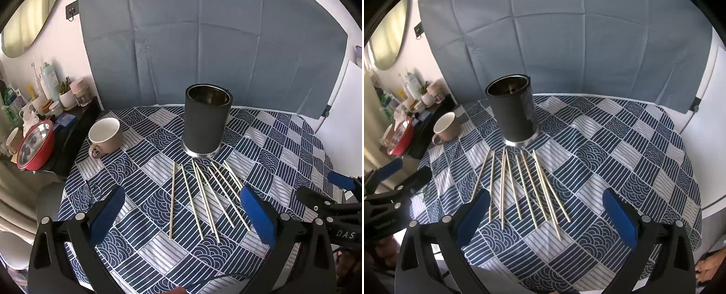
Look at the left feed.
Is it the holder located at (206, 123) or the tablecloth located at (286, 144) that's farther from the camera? Probably the tablecloth.
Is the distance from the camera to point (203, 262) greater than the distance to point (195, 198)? Nope
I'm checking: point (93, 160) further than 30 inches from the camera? Nope
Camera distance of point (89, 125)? That's 16.3 inches.
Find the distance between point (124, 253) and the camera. The camera is 7.6 inches from point (124, 253).
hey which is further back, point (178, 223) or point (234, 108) My answer is point (234, 108).
